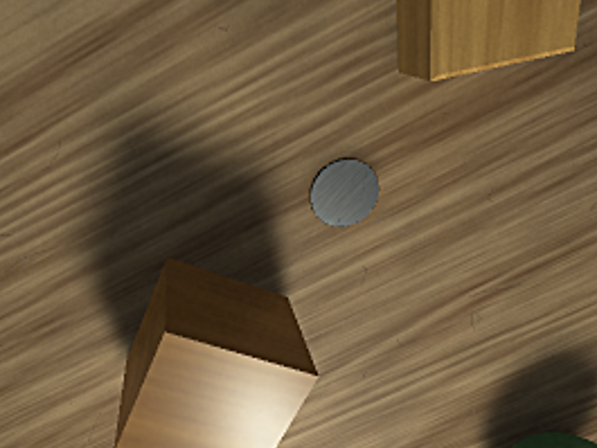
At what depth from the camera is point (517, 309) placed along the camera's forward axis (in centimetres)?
22.2

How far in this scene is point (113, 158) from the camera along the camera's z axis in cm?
16.3

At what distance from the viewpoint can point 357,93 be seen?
17.4 cm

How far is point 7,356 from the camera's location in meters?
0.179

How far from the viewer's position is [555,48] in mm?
155

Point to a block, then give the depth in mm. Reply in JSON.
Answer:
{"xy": [212, 377], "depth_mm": 143}

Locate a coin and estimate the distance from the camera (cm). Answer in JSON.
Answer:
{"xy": [343, 192], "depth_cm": 18.3}
